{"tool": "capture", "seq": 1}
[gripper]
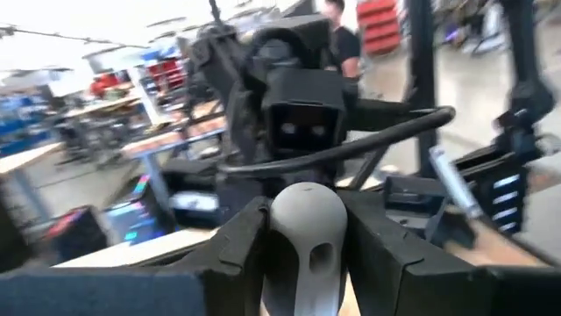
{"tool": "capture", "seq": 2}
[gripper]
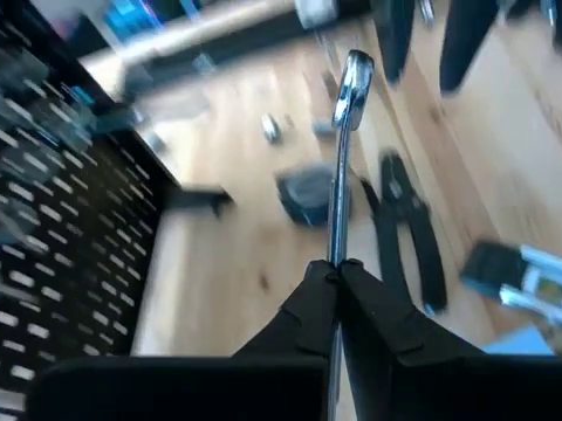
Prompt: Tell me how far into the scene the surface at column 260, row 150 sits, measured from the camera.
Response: 44.4 centimetres

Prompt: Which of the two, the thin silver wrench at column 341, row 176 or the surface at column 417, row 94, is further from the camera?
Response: the surface at column 417, row 94

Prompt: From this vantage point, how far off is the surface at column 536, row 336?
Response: 22.7 centimetres

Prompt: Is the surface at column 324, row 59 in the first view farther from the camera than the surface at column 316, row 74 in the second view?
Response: no

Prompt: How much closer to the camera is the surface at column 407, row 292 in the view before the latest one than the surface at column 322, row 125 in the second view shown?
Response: 36.7 centimetres

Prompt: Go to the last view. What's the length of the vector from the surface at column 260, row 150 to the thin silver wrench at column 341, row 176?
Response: 34.0 centimetres

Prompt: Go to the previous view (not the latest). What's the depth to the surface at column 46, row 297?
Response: 3.6 centimetres

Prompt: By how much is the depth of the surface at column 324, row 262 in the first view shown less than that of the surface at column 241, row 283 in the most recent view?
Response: 26.7 centimetres

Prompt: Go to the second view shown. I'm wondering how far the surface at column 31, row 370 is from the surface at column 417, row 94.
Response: 41.4 centimetres

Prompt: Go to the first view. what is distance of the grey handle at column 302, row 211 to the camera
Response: 8.2 centimetres

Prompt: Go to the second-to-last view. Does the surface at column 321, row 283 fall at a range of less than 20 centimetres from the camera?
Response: yes

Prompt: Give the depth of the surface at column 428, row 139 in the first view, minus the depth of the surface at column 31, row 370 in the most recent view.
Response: 34.6 centimetres

